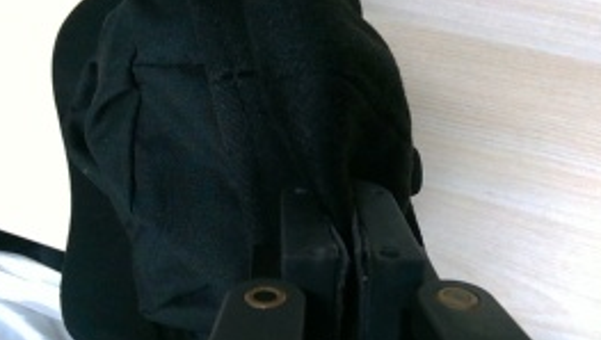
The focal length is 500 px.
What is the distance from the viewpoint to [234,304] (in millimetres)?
70

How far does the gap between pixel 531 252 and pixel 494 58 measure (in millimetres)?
105

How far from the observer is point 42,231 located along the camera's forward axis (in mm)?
341

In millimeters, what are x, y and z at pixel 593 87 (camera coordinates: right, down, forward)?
(143, -40, 248)

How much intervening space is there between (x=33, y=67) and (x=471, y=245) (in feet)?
0.966

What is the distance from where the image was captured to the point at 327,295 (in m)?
0.080

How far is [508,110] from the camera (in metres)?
0.259

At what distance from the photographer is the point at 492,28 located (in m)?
0.254

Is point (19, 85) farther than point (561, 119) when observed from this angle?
Yes

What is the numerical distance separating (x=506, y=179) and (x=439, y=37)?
8.2 centimetres

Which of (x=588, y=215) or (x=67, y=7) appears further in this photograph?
(x=67, y=7)

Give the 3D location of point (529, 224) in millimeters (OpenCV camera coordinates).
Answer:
(121, 29, 266)

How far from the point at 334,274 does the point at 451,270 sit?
8.62 inches

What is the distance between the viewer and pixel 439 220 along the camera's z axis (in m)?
0.276

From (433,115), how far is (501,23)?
55mm

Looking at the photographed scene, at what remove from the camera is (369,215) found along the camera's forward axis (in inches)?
3.65

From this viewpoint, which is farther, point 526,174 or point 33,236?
point 33,236

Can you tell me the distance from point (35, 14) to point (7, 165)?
4.15 inches

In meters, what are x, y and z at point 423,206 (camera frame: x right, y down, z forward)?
(0.068, 0.020, 0.277)

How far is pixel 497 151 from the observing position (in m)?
0.263

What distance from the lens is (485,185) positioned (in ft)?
0.878
